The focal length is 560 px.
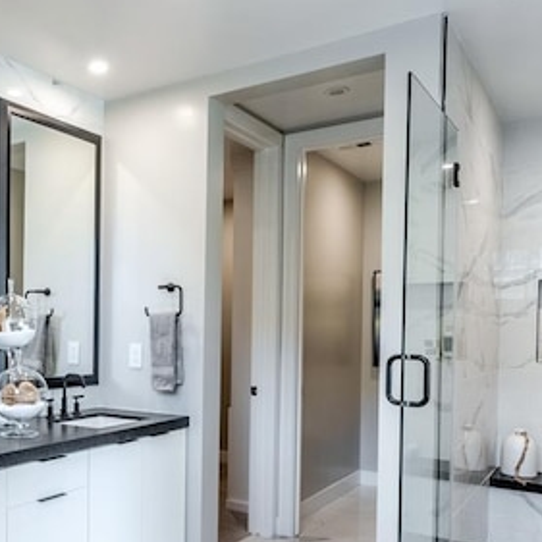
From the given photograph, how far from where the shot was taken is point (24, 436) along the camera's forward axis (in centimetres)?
247

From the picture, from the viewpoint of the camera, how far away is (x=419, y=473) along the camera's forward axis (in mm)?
2126

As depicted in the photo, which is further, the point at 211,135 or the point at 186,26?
the point at 211,135

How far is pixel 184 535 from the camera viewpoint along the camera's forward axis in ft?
9.43

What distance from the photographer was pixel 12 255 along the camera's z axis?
2.98 metres

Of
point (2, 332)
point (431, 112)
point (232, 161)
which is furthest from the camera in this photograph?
point (232, 161)

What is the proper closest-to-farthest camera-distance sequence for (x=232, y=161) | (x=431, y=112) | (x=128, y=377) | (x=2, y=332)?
(x=431, y=112)
(x=2, y=332)
(x=128, y=377)
(x=232, y=161)

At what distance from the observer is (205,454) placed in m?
2.91

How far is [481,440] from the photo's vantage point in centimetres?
297

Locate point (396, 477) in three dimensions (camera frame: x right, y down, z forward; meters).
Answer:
(0.54, 0.88, 2.23)

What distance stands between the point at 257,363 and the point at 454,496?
1.61m

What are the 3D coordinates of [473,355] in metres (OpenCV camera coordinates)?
(1.09, 0.46, 2.81)

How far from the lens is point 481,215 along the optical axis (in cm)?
297

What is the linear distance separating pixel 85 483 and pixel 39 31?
1.95 meters

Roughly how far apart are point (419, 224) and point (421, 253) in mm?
118

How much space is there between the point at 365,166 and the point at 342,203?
13.8 inches

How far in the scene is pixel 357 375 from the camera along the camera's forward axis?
15.5 feet

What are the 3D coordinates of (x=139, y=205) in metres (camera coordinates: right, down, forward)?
(-0.67, -0.33, 3.27)

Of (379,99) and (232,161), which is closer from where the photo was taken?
(379,99)

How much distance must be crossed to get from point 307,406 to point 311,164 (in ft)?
5.54

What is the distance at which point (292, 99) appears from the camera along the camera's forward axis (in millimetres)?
3236

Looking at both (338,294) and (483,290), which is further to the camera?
(338,294)

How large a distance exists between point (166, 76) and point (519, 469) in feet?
9.55
